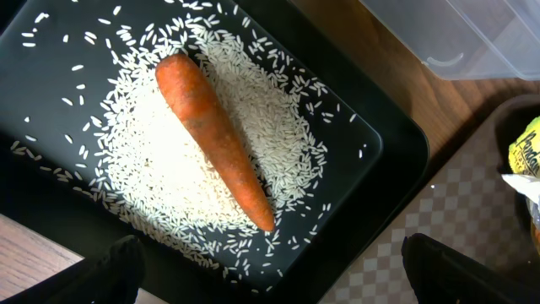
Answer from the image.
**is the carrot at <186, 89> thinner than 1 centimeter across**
No

